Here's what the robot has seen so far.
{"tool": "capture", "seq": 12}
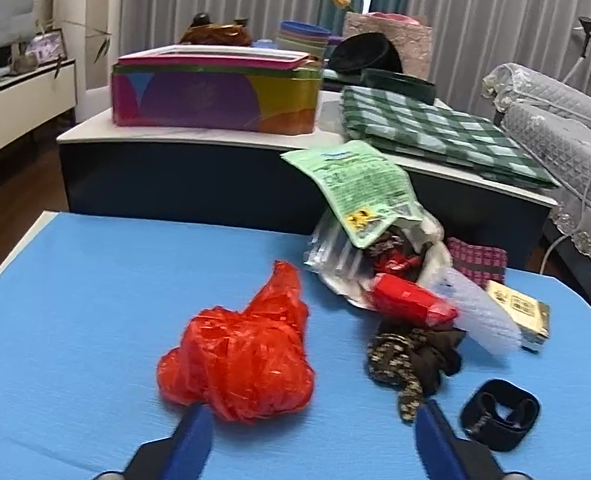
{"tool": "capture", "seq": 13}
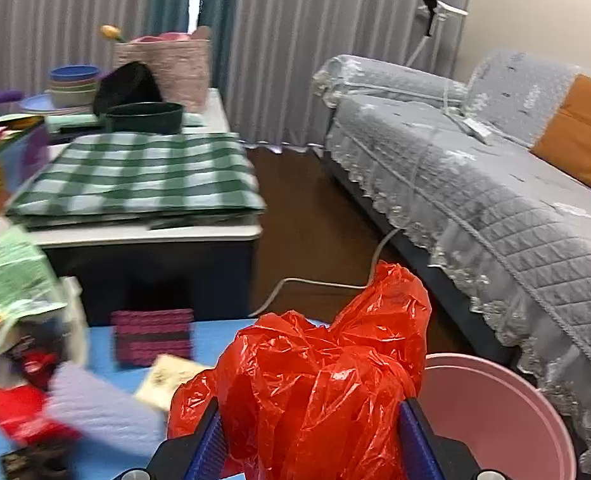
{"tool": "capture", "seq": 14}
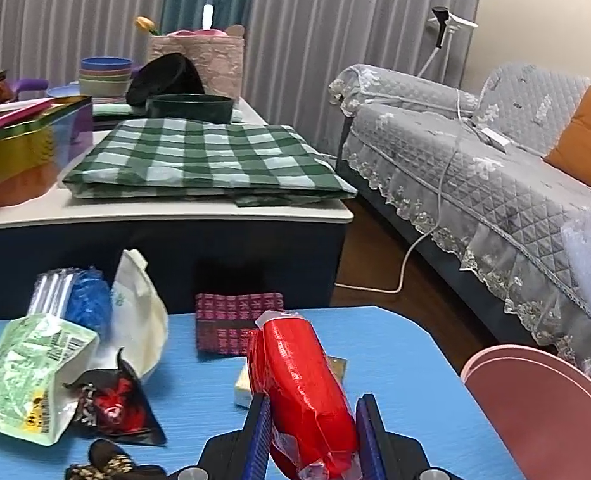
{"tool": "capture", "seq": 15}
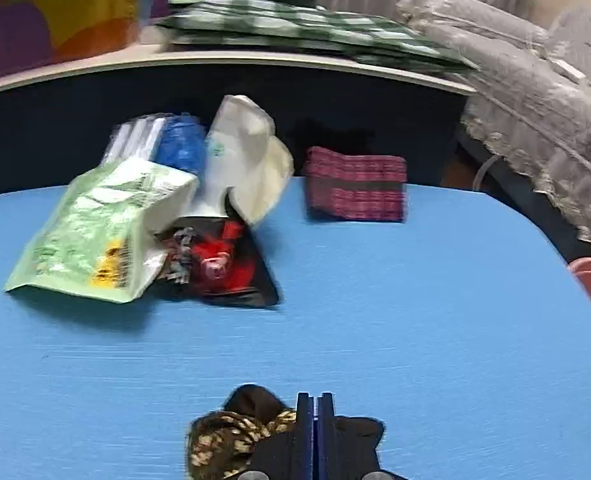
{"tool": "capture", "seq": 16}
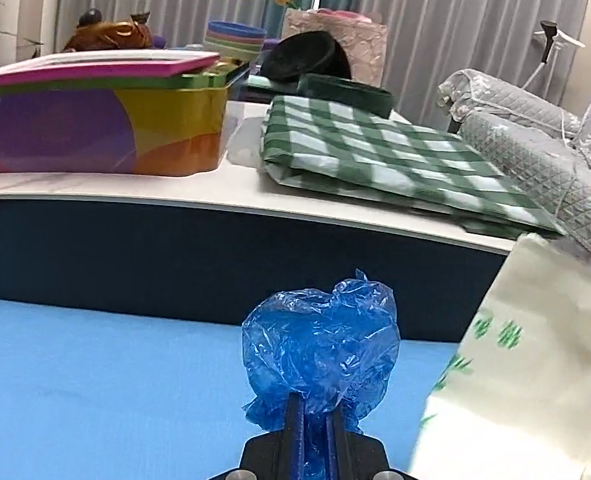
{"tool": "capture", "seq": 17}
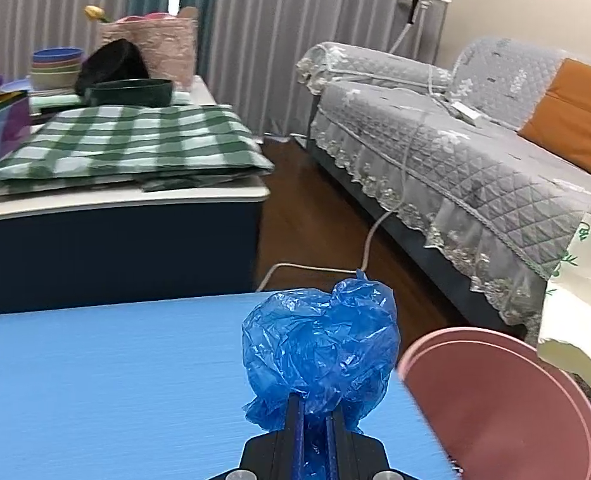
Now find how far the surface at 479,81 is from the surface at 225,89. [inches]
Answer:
51
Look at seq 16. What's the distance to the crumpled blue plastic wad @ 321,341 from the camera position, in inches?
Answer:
4
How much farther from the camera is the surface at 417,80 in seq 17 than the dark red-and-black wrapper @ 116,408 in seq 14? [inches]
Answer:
58
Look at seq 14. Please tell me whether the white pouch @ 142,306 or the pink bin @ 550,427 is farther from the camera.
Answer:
pink bin
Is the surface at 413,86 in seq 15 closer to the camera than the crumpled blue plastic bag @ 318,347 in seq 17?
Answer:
No.
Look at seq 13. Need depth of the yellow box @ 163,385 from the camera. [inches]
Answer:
11
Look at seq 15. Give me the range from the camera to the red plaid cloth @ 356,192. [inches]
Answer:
11
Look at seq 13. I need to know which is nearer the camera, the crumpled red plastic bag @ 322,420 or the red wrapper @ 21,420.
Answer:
crumpled red plastic bag
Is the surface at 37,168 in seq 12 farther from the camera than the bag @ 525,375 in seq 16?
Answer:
Yes.
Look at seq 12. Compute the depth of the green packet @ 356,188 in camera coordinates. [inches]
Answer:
13
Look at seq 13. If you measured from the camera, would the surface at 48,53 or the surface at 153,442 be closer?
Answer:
surface at 153,442
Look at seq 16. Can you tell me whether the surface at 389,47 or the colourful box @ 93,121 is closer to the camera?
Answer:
colourful box @ 93,121
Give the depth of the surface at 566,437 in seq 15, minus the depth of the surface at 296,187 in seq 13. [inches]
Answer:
-60
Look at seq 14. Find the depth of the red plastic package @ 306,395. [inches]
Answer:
4
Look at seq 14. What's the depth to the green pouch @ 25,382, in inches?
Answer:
8
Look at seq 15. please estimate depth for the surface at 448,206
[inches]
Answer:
13
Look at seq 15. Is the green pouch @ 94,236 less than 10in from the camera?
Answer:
Yes.
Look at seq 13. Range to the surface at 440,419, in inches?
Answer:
18
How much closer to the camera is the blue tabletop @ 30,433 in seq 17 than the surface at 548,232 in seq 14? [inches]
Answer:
18
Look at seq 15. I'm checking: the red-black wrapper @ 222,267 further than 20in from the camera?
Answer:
No.
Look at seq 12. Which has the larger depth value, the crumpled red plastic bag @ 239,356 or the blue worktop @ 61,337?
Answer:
blue worktop
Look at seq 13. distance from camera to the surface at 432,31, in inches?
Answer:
74
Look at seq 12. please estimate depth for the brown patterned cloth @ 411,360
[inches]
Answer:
10
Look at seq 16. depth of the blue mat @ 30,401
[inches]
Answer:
8
